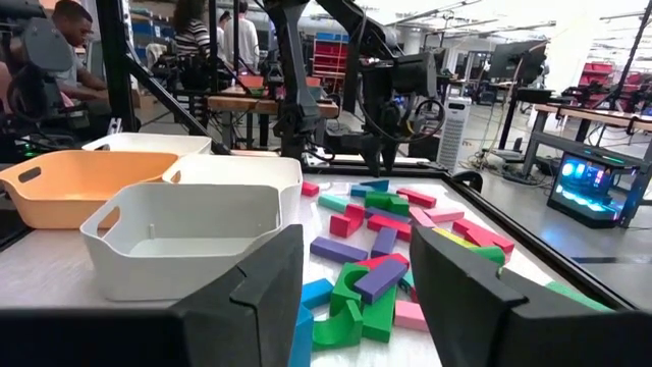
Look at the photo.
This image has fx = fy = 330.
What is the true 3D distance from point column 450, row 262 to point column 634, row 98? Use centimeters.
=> around 446.5 cm
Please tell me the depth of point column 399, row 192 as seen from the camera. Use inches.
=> around 26.9 in
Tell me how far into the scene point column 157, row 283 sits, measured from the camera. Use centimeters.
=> around 33.1 cm
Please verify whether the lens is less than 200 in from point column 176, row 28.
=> yes
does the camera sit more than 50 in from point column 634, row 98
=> yes
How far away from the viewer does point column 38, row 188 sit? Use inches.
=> around 19.4 in
